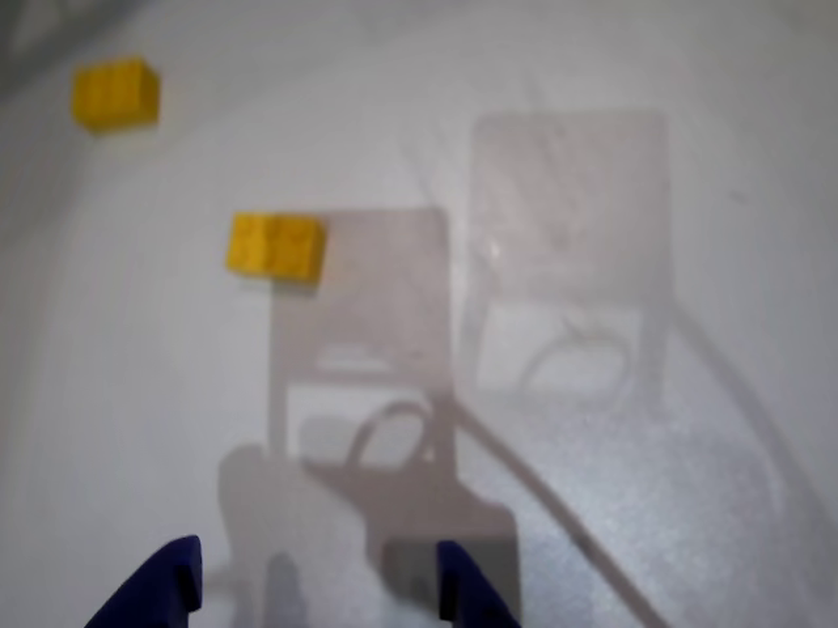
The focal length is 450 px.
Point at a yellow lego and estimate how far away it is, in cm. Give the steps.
Pixel: (118, 92)
Opposite edges: (72, 103), (158, 87)
Apparent size = sqrt((158 - 72)**2 + (103 - 87)**2) = 87 px
Actual size ~ 3.0 cm
Distance = focal length * actual size / apparent size = 450 * 3.0 / 87 = 15.5 cm
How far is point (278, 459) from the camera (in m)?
0.136
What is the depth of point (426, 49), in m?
0.134
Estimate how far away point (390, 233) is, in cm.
13.3
